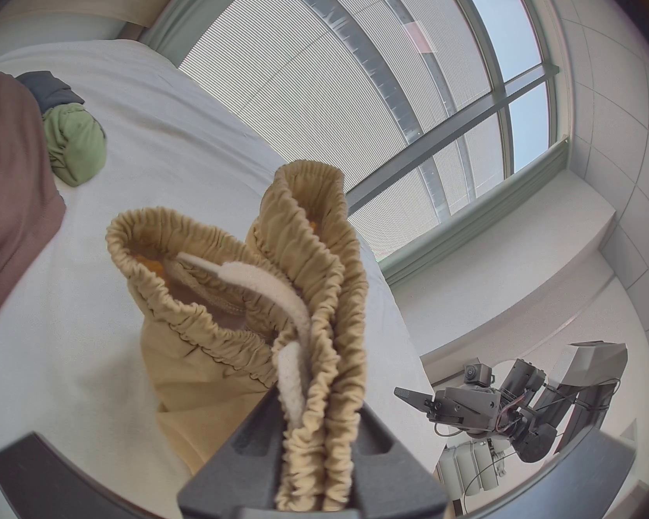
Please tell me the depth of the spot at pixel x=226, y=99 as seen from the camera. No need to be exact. 0.84 meters
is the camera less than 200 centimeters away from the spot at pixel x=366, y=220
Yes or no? Yes
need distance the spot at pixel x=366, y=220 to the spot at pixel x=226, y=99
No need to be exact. 1.25 meters
